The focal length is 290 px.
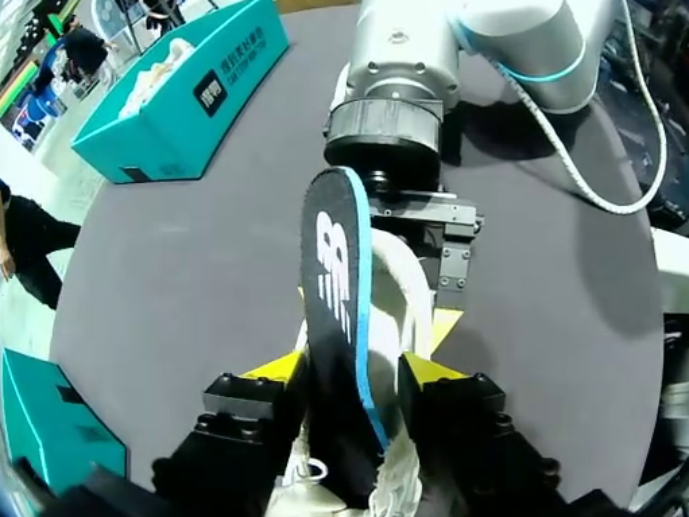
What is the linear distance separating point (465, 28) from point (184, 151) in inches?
13.86

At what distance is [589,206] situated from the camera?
0.23 meters

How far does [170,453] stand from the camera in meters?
0.23

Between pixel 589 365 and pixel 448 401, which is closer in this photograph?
pixel 448 401

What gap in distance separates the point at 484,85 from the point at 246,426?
1.516 feet

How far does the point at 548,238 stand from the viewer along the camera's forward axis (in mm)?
231

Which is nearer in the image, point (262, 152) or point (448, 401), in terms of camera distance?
point (448, 401)

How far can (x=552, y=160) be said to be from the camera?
0.856 feet

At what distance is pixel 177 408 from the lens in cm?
24.5

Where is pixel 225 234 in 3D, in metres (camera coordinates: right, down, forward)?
(-0.138, -0.027, 0.311)

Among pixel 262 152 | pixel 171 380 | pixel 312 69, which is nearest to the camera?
pixel 171 380

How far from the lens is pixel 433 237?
25.1 cm

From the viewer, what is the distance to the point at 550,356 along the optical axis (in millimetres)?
192

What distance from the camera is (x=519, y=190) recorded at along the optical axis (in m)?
0.26

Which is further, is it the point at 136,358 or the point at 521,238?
the point at 136,358

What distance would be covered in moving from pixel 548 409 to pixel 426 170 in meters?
0.23

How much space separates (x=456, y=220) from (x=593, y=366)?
0.20 metres

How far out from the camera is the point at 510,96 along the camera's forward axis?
12.28 inches

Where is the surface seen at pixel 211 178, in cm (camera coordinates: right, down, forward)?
(-18.7, -10.9, 35.5)

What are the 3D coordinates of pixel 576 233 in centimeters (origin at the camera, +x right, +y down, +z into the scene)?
(24.0, -2.5, 22.5)

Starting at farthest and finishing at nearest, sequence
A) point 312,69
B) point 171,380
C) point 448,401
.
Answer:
point 312,69 → point 171,380 → point 448,401

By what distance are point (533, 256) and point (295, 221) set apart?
243 mm

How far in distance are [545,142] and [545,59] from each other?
0.511 feet
